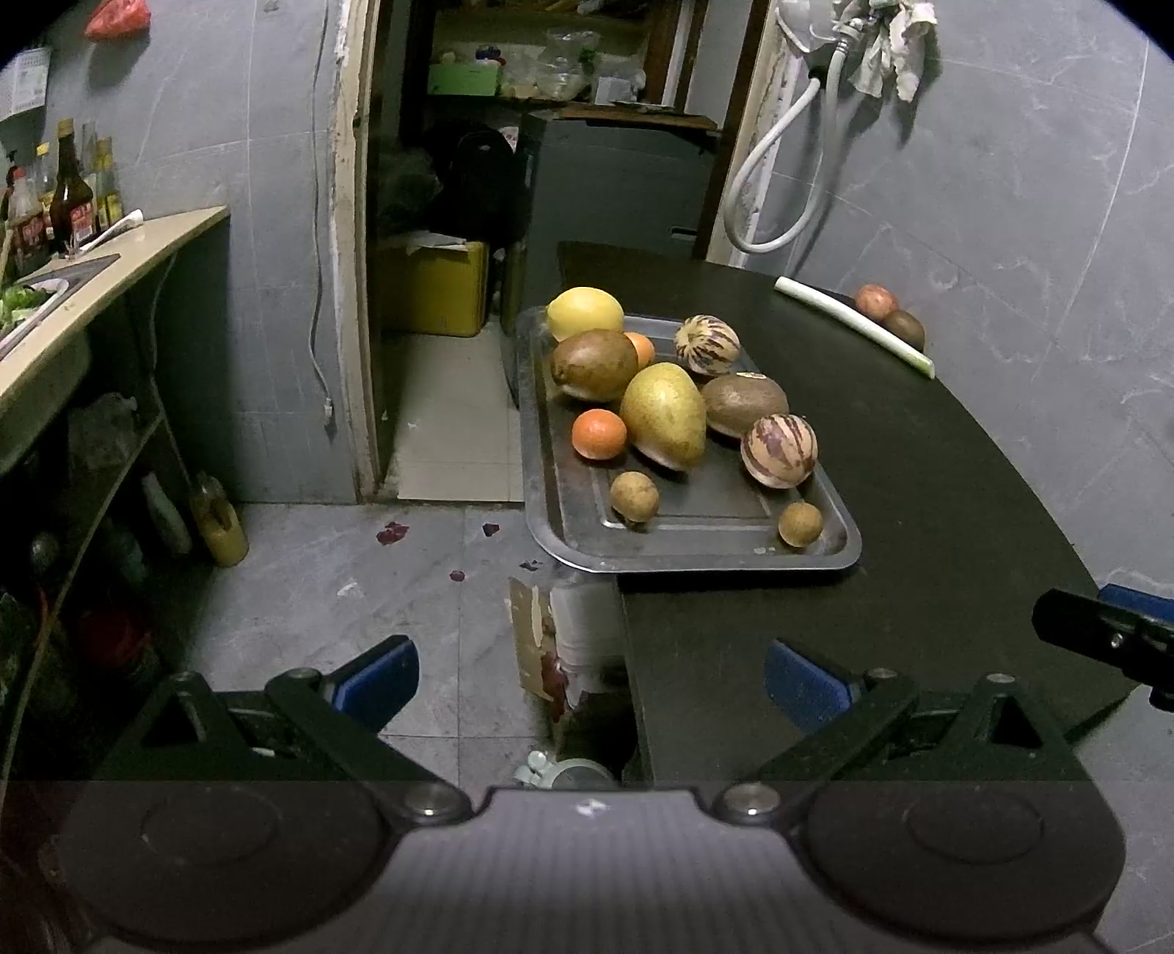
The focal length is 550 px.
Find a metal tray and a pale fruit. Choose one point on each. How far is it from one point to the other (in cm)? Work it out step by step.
Metal tray: pixel (715, 521), depth ≈ 33.6 cm
Pale fruit: pixel (662, 409), depth ≈ 33.0 cm
Offset in the image plane ≈ 7.7 cm
Depth offset = 33.6 − 33.0 = 0.6 cm
Straight-line distance = √(offset in the image plane² + depth offset²) = √(7.7² + 0.6²) = 7.7 cm
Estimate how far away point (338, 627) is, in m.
1.049
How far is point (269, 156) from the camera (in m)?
0.693
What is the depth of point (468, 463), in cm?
144.5
